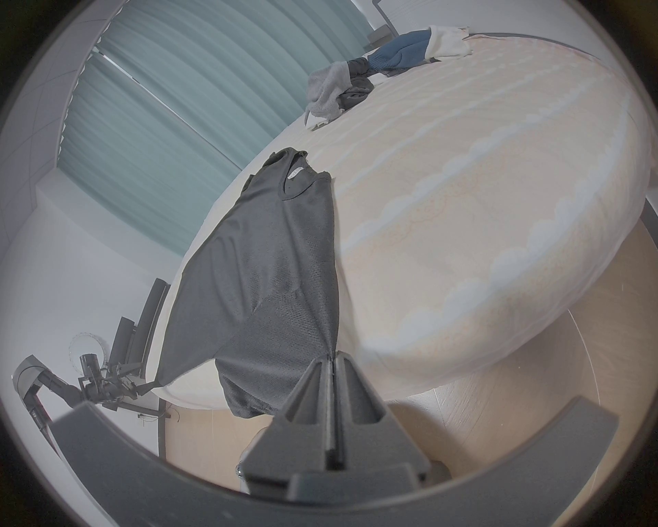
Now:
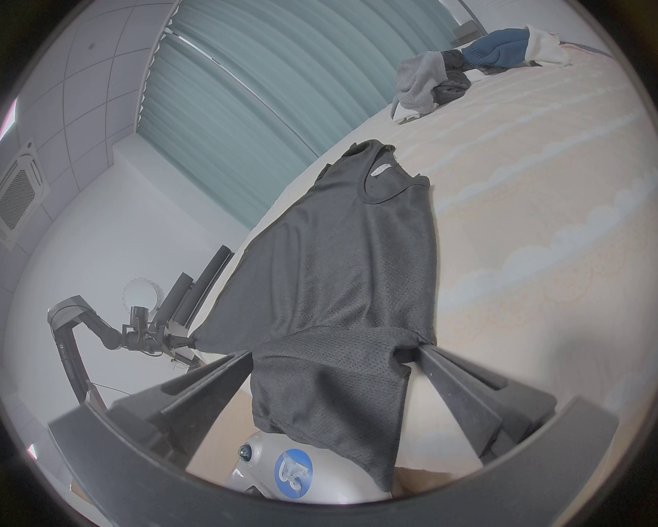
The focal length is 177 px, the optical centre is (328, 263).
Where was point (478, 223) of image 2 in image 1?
[362, 194]
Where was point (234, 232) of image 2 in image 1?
[166, 261]
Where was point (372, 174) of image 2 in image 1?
[289, 177]
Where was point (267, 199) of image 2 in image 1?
[195, 220]
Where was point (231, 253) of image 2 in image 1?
[168, 285]
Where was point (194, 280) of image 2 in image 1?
[136, 323]
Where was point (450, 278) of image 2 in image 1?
[346, 232]
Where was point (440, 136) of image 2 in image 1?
[341, 137]
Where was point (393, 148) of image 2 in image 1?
[305, 153]
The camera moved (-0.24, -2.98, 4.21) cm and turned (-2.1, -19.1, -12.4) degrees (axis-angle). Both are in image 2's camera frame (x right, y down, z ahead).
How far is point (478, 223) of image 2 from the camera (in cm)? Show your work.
Match in image 1: (362, 194)
Lens distortion: too large to triangulate
Estimated depth ≈ 9.1 cm
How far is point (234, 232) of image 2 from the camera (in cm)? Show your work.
Match in image 1: (166, 261)
Lens distortion: too large to triangulate
Estimated depth ≈ 241.0 cm
